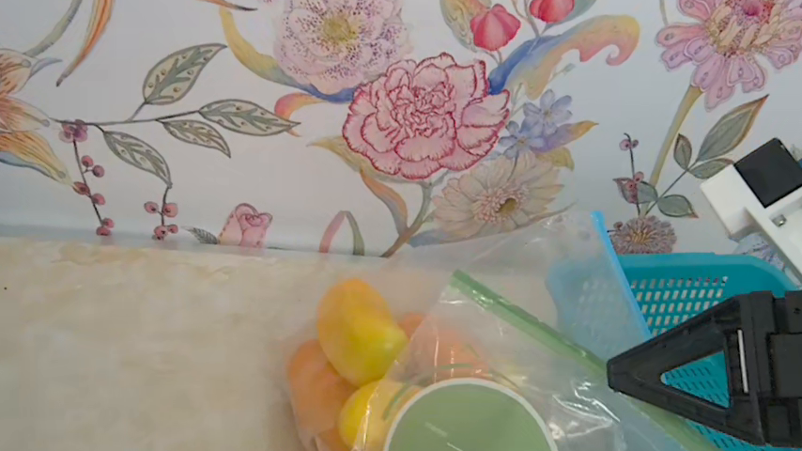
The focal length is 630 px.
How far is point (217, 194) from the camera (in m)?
0.63
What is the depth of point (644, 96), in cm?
62.5
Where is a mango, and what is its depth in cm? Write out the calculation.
Pixel: (362, 340)
Endpoints: (324, 352), (390, 312)
Size in the image = √((390 - 324)² + (352 - 312)²) = 77 px
Actual size ≈ 5.5 cm
Depth = focal length × actual size / size in the image = 630 × 5.5 / 77 = 45.0 cm
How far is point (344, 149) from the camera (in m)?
0.61
